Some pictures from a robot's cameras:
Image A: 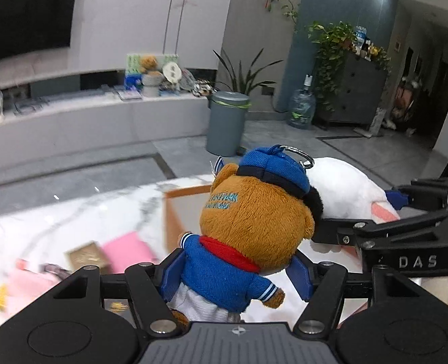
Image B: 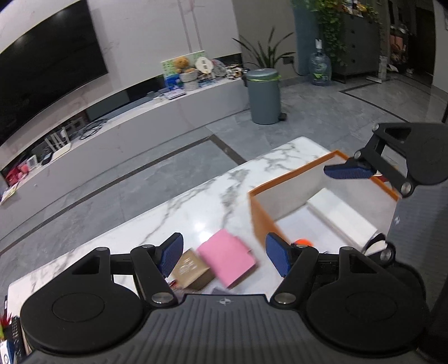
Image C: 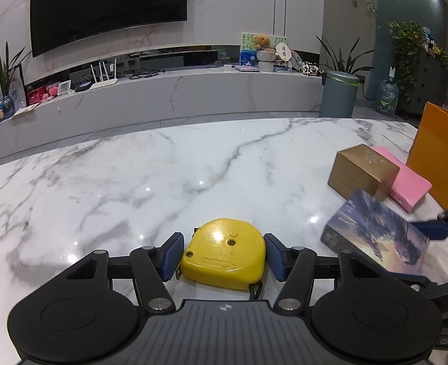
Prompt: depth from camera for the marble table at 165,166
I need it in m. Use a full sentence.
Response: Along the camera's viewing axis, the marble table at 165,166 is 0.25 meters out.

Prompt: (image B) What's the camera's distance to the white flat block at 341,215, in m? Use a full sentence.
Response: The photo places the white flat block at 341,215 at a depth of 0.35 meters.

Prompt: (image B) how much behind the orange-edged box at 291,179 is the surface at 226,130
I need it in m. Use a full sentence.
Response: Measured from the camera, the surface at 226,130 sits behind the orange-edged box at 291,179 by 1.21 meters.

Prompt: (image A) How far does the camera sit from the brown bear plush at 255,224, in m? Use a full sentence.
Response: The camera is separated from the brown bear plush at 255,224 by 0.12 meters.

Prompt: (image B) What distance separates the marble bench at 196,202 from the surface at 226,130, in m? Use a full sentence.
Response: The direct distance between the marble bench at 196,202 and the surface at 226,130 works out to 1.17 meters.

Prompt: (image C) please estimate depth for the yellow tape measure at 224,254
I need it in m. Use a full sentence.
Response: From where the picture was taken, the yellow tape measure at 224,254 is about 0.13 meters away.

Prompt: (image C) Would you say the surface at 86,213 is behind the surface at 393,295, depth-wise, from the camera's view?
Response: Yes.

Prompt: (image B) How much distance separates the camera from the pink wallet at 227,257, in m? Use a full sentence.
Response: Along the camera's viewing axis, the pink wallet at 227,257 is 0.35 meters out.

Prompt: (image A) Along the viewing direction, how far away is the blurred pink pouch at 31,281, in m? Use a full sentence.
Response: The blurred pink pouch at 31,281 is at a depth of 0.23 meters.

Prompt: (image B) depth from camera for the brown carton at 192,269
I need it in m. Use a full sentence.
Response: The brown carton at 192,269 lies at roughly 0.32 meters from the camera.

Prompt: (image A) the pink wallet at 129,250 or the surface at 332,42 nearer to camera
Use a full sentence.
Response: Of the pink wallet at 129,250 and the surface at 332,42, the one in front from the camera's view is the pink wallet at 129,250.

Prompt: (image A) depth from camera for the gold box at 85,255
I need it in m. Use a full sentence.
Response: The gold box at 85,255 has a depth from the camera of 0.33 meters.

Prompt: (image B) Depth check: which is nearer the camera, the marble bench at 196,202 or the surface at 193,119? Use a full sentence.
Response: Between the surface at 193,119 and the marble bench at 196,202, the nearer to the camera turns out to be the marble bench at 196,202.

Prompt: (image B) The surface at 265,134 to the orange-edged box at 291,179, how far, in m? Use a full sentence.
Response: The Euclidean distance from the surface at 265,134 to the orange-edged box at 291,179 measures 1.15 meters.

